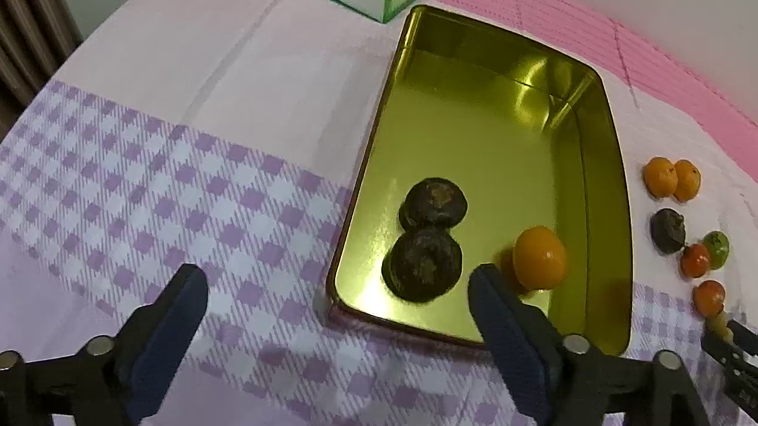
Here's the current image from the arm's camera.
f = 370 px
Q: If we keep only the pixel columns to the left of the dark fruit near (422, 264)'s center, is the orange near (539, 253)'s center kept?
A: No
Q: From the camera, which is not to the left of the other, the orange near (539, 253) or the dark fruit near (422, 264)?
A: The orange
